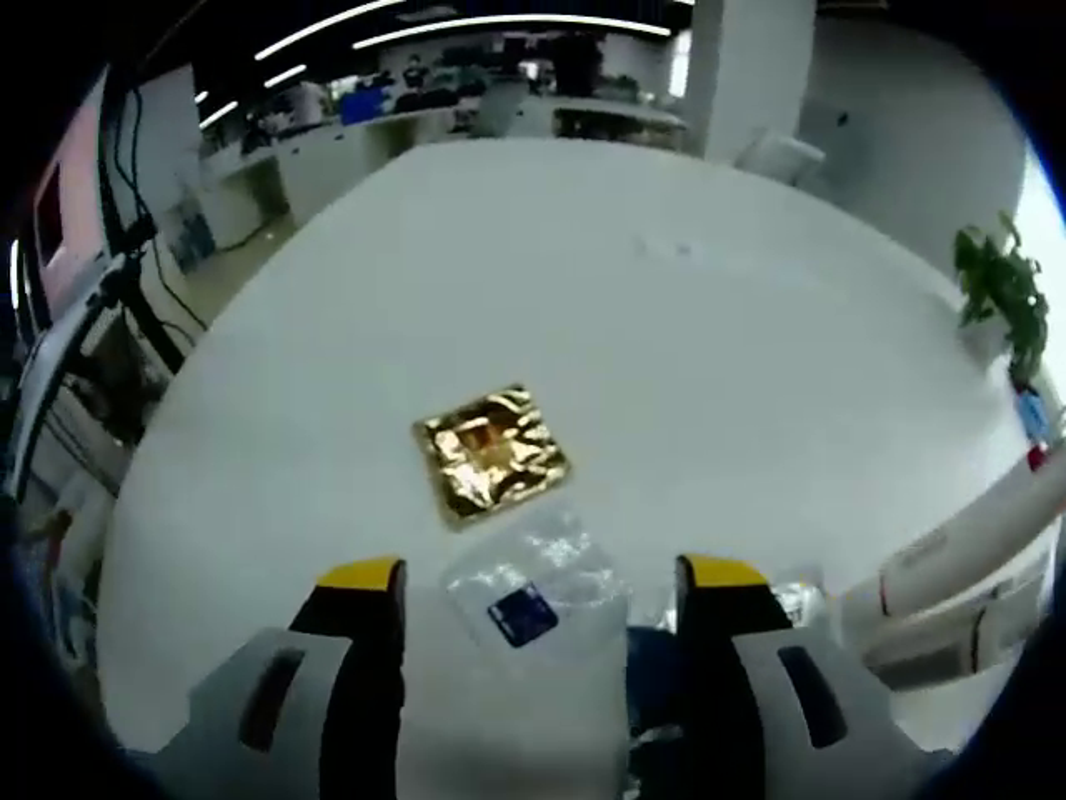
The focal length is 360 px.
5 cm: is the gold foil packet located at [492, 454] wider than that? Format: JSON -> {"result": true}
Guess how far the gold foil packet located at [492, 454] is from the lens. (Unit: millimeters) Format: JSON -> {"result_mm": 173}
